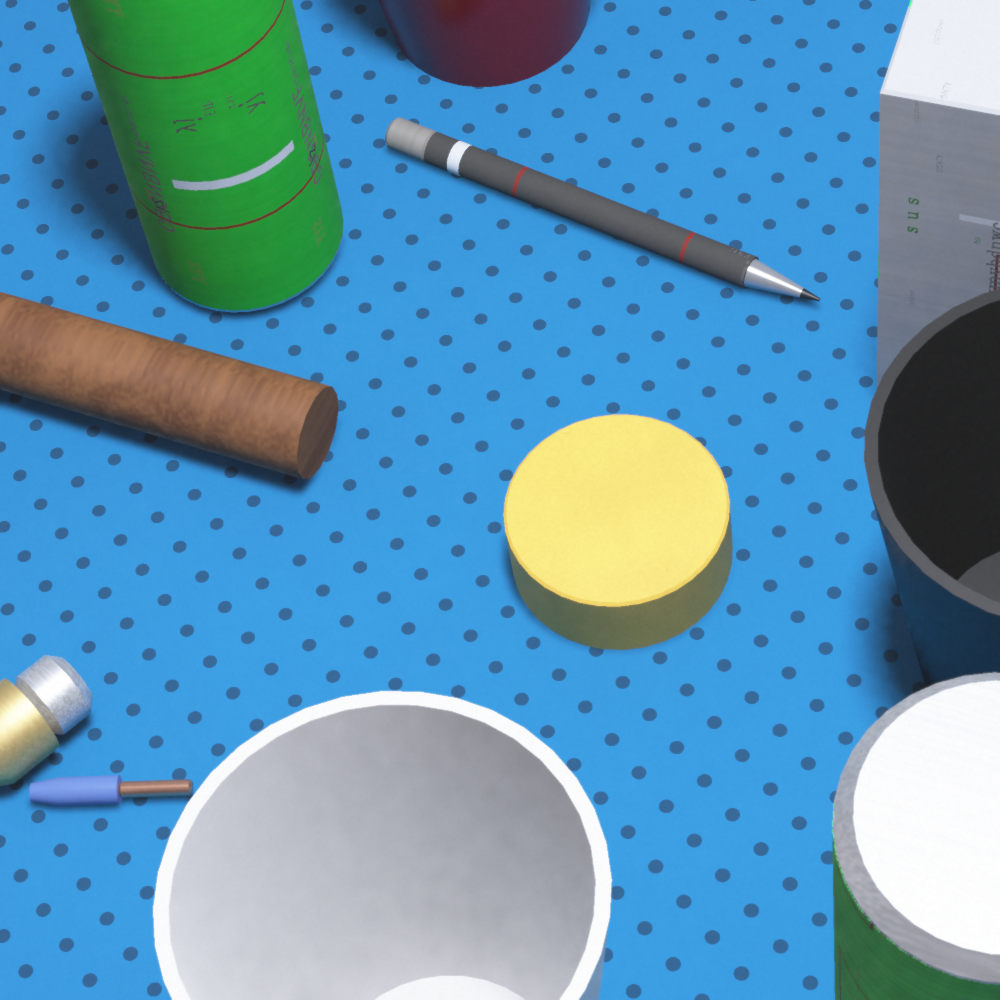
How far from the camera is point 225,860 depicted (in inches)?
24.17

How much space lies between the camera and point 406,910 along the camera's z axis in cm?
66.8

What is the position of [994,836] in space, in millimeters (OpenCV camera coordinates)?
(94, 64, 566)

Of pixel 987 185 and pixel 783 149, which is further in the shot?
pixel 783 149

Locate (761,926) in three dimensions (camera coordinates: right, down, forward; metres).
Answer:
(0.061, 0.099, 0.693)

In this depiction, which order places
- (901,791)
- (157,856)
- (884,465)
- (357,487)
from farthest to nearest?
1. (357,487)
2. (157,856)
3. (884,465)
4. (901,791)

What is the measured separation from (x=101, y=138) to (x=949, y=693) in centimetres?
35.5

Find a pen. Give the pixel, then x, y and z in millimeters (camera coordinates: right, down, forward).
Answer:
[589, 209], at (24, -78, 800)

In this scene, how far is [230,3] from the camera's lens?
704mm

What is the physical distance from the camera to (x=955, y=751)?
0.58m

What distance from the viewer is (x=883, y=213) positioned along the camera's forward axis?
2.272 feet

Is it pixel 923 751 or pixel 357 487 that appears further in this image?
pixel 357 487

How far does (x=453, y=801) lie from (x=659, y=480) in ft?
0.44

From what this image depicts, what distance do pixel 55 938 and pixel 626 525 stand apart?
170mm

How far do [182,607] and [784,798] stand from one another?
0.529ft

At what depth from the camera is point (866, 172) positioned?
808 millimetres

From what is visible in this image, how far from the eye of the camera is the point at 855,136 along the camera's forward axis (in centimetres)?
81.5

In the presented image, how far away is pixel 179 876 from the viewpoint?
59.5 cm
